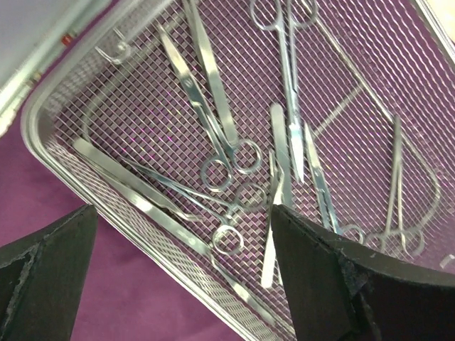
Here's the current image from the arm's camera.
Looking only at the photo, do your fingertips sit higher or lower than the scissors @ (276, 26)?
lower

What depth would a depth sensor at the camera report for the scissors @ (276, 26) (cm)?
25.0

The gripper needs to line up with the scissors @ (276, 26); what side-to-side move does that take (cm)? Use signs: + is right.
+7.7

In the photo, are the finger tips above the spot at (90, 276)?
yes

